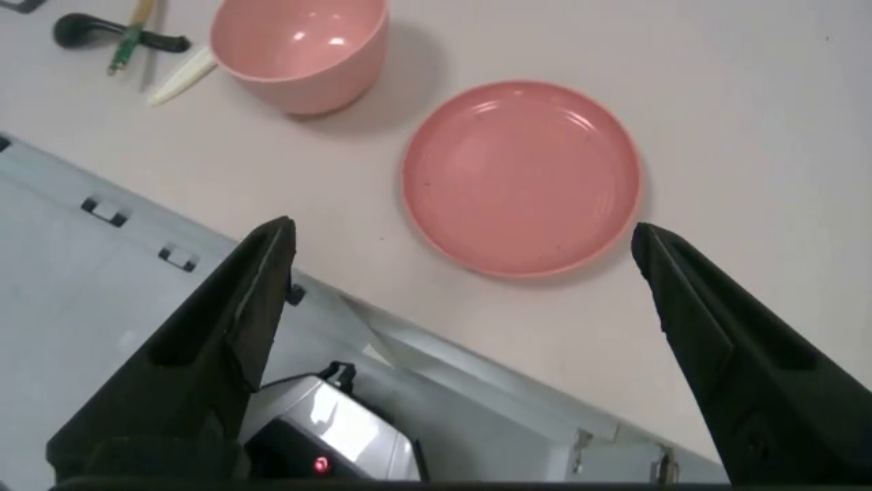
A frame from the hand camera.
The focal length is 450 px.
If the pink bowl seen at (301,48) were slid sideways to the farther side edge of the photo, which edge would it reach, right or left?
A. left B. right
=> B.
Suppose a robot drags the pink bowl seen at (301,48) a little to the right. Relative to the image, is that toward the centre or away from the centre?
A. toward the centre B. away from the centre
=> A.
